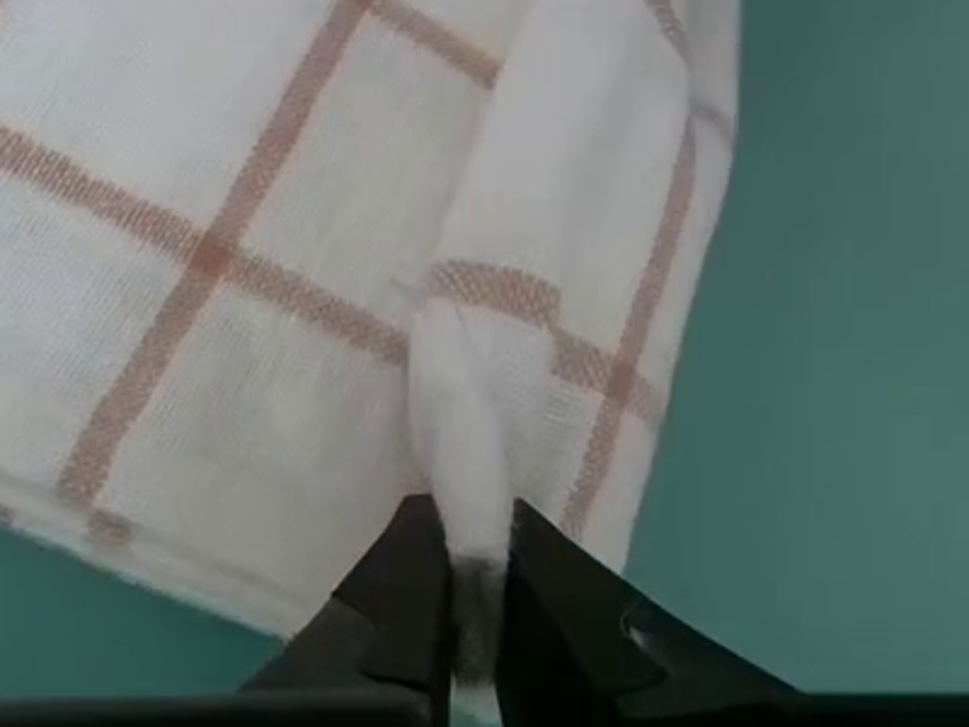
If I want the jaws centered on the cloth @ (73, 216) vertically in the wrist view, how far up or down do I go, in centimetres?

4.1 up

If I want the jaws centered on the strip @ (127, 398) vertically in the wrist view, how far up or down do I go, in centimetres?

1.4 up

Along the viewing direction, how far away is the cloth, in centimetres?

12.6

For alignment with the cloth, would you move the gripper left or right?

left

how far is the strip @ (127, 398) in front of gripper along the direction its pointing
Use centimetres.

2.1

